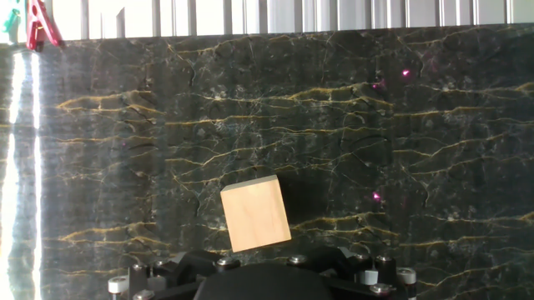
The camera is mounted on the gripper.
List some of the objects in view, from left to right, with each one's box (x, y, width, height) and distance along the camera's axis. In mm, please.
1. red plastic clamp: [27, 0, 34, 52], 408 mm
2. wooden block: [221, 175, 70, 77], 360 mm

